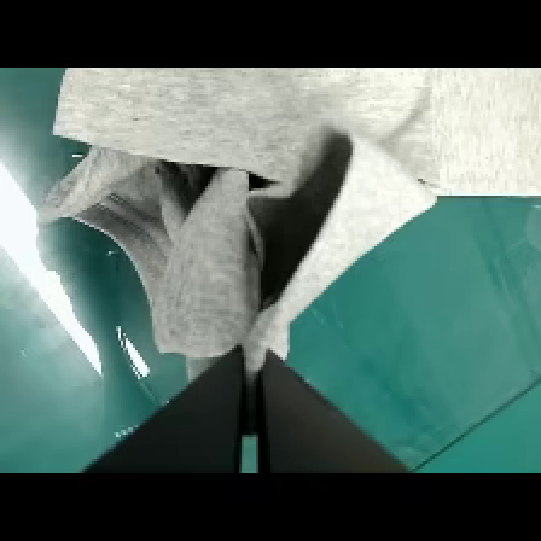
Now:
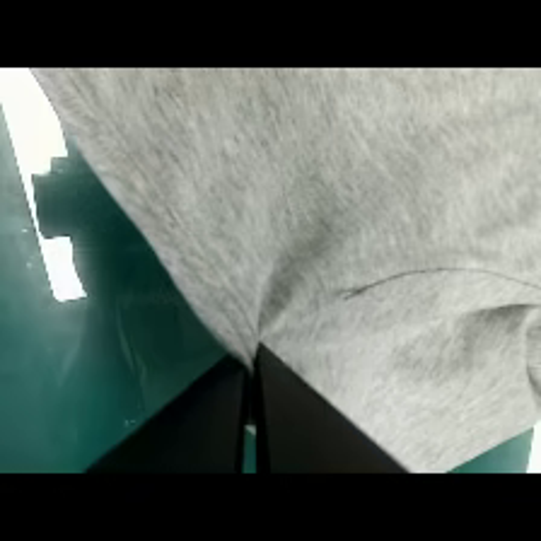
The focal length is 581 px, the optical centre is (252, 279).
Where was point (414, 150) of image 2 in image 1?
[161, 264]
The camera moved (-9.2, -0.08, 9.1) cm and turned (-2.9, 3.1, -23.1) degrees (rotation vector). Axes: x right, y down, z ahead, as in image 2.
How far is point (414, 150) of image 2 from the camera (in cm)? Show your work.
Match in image 1: (161, 264)
Lens distortion: small
Corrected for the turn = (161, 264) rotated by (2.9, -3.1, 23.1) degrees = (148, 194)
Shift in x = 148 - 414 = -266 px
Pixels from centre = 148 - 252 = -104 px
Depth = (focal length * move right - pixels from centre * move ahead) / shift = (581 * (-9.2) - (-104) * 9.1) / (-266) = (-5345.2 - (-946.4)) / (-266) = -4398.8 / (-266) = 16.5 cm
